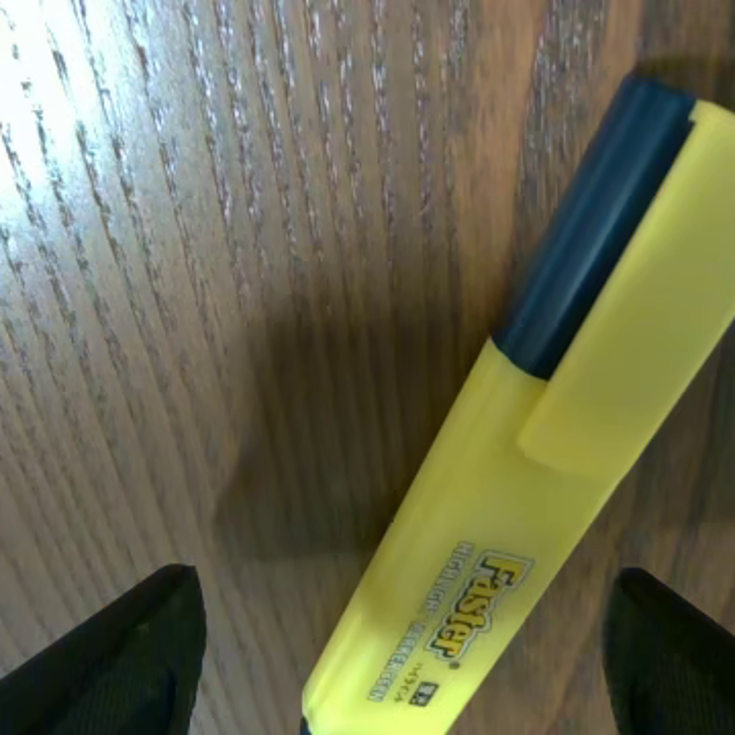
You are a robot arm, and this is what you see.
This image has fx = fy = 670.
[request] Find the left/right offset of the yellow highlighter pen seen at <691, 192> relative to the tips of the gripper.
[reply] Right by 3.0 cm
